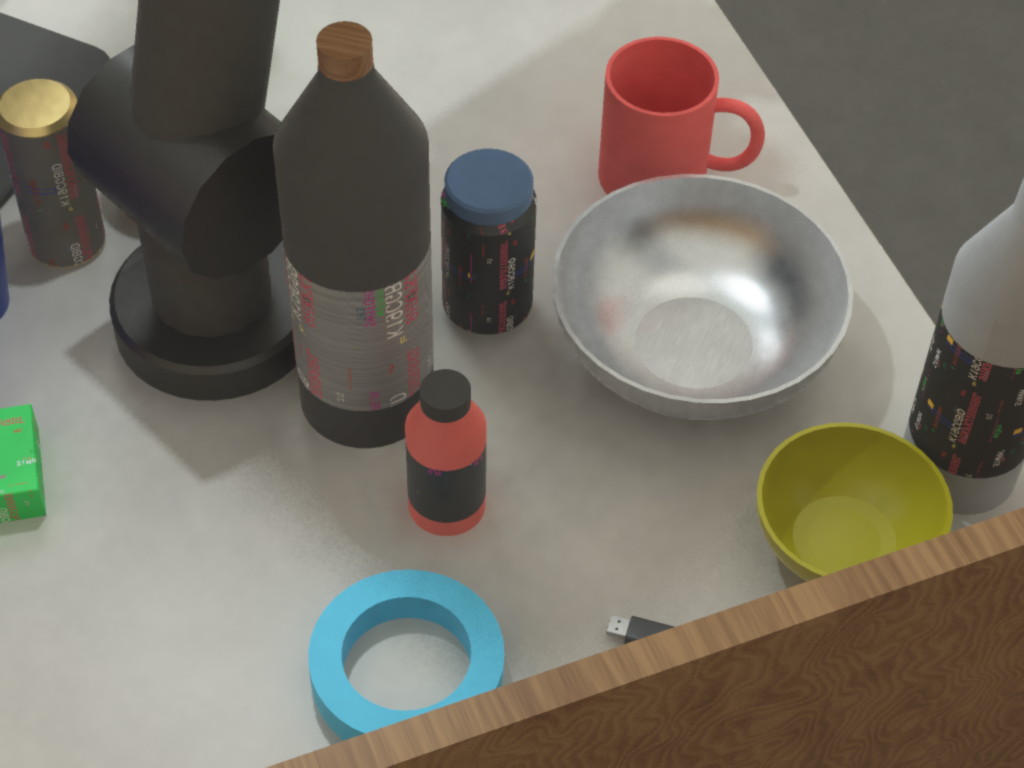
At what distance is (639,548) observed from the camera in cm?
124.7

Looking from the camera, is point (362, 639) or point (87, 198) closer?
point (362, 639)

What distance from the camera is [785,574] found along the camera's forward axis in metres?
1.237

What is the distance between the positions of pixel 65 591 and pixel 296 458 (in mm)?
168

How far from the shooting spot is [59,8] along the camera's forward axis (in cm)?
154.0

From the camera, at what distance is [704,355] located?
52.64 inches

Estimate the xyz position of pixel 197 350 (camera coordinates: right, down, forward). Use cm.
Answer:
(-20.3, -2.2, 129.3)

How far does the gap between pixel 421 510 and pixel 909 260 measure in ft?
4.701

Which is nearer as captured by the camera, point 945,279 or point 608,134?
point 608,134

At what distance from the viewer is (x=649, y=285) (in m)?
1.370

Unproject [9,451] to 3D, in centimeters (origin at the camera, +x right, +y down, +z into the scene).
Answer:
(-31.3, 4.2, 124.8)

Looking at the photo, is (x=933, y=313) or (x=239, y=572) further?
(x=933, y=313)

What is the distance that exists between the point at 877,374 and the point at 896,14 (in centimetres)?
159.7

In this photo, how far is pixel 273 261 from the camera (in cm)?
134.0

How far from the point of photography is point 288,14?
1.541 metres

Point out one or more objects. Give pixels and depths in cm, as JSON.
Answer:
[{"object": "jar", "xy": [488, 241], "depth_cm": 126.9}, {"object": "bowl", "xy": [701, 295], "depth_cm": 136.9}]

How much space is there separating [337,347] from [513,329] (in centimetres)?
17.8

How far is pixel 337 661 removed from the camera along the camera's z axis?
3.828ft
